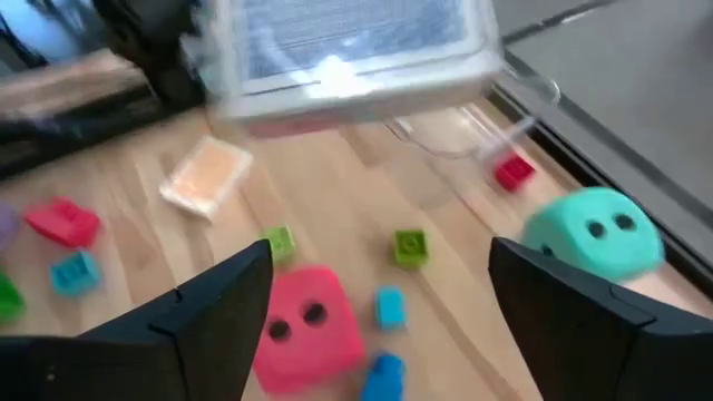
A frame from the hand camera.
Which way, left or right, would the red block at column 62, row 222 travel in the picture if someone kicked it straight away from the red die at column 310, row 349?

Left

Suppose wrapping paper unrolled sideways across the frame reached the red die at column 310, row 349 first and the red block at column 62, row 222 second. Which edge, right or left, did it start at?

Right

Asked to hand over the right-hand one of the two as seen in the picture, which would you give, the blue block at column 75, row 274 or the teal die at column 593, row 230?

The teal die

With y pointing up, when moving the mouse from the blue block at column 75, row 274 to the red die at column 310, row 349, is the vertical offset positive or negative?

Negative

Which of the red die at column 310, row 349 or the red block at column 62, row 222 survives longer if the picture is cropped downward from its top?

The red die

